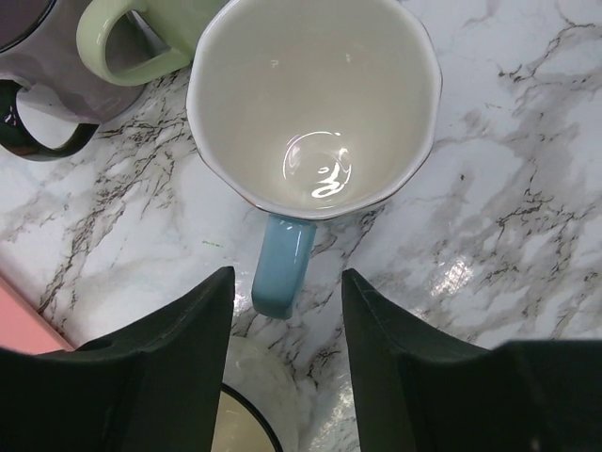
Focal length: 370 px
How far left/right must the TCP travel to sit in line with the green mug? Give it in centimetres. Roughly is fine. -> Just about 6 centimeters to the left.
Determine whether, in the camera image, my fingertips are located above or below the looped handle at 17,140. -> In the camera image, the fingertips are below the looped handle at 17,140.
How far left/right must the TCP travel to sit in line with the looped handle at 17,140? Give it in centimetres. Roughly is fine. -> Just about 12 centimeters to the left.
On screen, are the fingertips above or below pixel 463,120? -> In the photo, the fingertips are below pixel 463,120.
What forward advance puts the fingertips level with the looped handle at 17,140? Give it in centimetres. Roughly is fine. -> Something like 6 centimeters.
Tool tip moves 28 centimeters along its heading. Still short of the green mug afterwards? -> nope
